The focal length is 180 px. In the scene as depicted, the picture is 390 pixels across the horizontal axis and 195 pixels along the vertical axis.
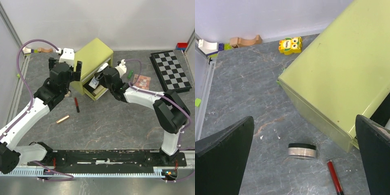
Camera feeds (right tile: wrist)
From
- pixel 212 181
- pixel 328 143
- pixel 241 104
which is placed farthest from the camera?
pixel 241 104

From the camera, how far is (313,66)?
273mm

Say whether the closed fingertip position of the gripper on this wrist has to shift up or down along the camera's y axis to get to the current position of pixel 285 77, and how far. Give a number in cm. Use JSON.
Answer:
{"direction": "up", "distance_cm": 5.0}

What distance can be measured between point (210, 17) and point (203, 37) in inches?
4.07

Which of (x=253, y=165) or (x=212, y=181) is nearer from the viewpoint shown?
(x=212, y=181)

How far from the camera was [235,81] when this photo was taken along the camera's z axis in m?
0.560

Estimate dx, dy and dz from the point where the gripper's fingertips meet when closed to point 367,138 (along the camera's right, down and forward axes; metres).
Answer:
(0.042, 0.009, -0.032)

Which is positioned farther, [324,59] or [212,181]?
[324,59]

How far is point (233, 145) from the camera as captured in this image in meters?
0.108

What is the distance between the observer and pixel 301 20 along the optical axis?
1.821ft

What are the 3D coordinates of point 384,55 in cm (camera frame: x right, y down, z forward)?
(14.5, -6.6, 26.4)

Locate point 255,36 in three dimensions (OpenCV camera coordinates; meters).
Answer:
(-0.127, -0.213, 0.622)

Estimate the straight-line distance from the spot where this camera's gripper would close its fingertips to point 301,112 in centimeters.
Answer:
25.6

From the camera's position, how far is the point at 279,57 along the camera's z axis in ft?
1.821

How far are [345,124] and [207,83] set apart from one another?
0.522 metres

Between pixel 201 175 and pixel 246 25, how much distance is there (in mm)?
582

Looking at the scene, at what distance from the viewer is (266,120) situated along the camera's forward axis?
475mm

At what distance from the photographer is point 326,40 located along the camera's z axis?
11.21 inches

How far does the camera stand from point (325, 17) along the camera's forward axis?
1.781ft

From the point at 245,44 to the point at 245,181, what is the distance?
0.435 m

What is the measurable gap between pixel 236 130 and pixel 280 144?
34.0 centimetres

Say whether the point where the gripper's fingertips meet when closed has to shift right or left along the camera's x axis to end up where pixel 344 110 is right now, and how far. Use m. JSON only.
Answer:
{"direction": "right", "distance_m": 0.064}

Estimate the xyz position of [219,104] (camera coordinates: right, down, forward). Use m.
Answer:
(-0.216, 0.021, 0.539)

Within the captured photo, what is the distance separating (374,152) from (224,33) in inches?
24.93

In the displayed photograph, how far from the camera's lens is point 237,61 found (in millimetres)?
594

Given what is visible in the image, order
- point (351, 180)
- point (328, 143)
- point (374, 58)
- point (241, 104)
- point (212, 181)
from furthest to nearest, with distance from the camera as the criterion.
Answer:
point (241, 104) → point (328, 143) → point (351, 180) → point (374, 58) → point (212, 181)
